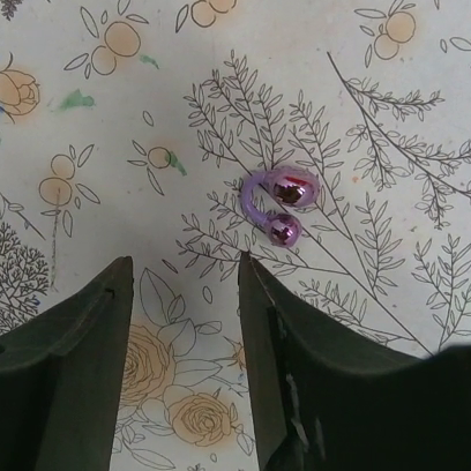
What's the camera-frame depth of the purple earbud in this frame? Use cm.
16.3 centimetres
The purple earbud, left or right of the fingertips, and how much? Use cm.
3.9 centimetres to the right
